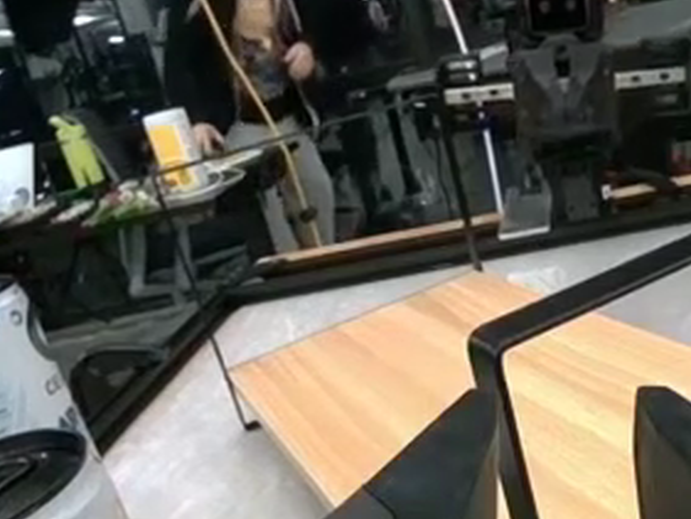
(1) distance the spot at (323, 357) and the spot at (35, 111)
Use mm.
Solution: Roughly 3420 mm in a straight line.
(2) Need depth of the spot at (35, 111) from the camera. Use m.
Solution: The depth is 3.626 m.
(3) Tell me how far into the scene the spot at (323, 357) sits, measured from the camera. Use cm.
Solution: Maybe 52.0 cm.
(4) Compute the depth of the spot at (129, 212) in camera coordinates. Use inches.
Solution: Maybe 90.0 in.
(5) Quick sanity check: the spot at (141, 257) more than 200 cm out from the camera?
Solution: yes
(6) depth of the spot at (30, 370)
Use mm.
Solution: Maybe 410 mm.
